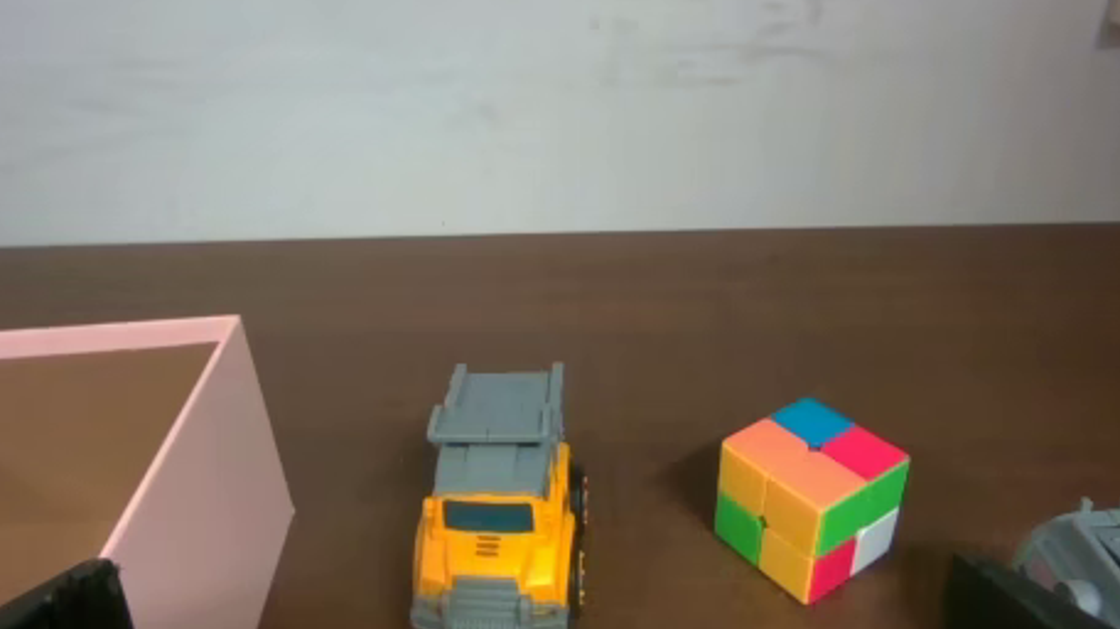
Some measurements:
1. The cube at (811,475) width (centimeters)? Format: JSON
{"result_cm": 7.7}
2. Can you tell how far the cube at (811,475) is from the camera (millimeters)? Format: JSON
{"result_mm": 291}
